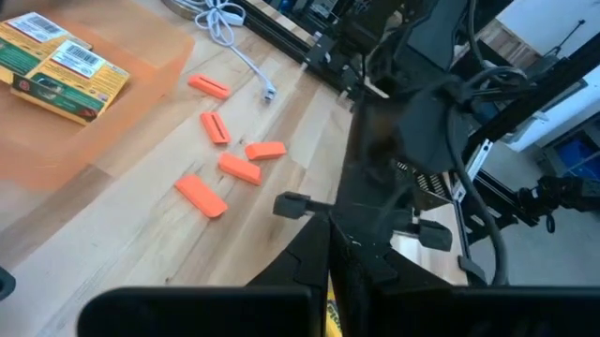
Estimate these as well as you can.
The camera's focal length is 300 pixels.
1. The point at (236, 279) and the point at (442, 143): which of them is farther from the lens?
The point at (236, 279).
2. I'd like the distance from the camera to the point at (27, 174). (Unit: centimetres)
25.3 centimeters.
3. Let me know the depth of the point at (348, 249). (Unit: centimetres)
7.6 centimeters.
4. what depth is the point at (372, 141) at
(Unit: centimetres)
29.2 centimeters.
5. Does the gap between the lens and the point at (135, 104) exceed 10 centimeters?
Yes.
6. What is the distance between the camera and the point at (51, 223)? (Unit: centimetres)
24.8 centimeters.
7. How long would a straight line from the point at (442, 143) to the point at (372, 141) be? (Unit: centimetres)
6.6 centimeters.
